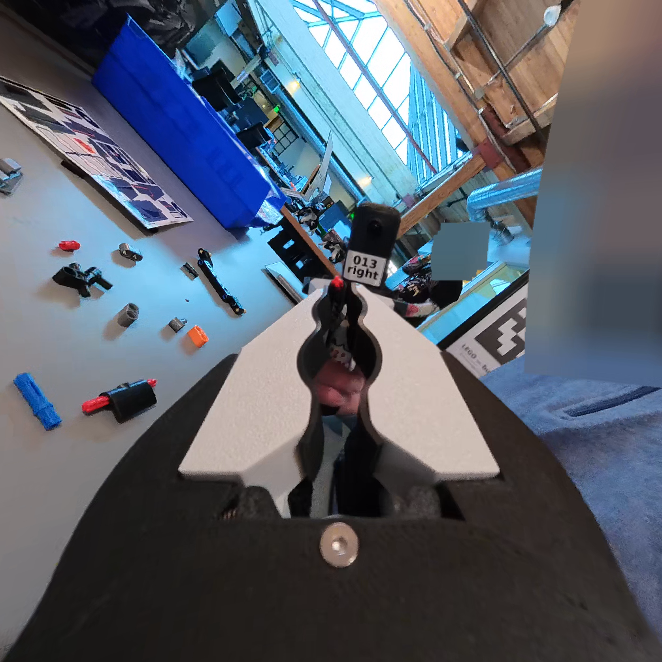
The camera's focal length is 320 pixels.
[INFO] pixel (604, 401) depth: 23.0 cm.
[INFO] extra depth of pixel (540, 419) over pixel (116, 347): 6.7 cm.
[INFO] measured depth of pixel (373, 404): 7.8 cm.
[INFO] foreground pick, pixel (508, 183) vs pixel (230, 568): Pixel (230, 568).
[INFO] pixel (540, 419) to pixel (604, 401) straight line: 4.4 cm.
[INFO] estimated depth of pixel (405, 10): 349.6 cm.
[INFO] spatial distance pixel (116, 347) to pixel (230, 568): 17.1 cm.
